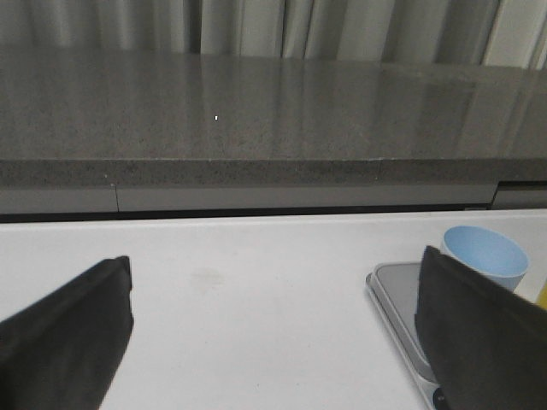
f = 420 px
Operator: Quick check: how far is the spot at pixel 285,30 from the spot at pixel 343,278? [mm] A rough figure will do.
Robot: 794 millimeters
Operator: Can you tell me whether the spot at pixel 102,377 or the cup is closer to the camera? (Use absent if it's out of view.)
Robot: the spot at pixel 102,377
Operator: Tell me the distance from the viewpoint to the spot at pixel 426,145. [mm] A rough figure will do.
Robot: 662 millimeters
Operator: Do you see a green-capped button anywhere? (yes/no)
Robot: no
